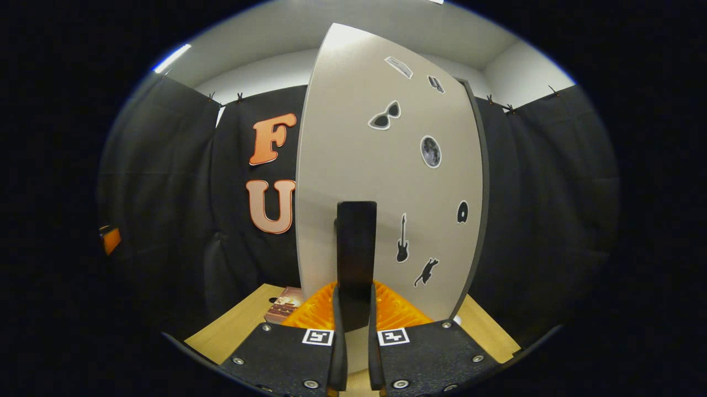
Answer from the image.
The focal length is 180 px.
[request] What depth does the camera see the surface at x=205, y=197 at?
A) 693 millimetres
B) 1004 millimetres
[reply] A) 693 millimetres
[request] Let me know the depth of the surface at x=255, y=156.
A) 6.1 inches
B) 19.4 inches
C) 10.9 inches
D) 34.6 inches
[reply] D) 34.6 inches
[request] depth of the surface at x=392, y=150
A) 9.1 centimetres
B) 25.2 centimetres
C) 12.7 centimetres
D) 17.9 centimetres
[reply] D) 17.9 centimetres
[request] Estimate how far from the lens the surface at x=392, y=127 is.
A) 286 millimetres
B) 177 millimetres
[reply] B) 177 millimetres
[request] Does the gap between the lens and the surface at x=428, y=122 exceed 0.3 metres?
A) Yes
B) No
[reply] B) No
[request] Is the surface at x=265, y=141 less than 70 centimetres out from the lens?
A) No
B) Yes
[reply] A) No
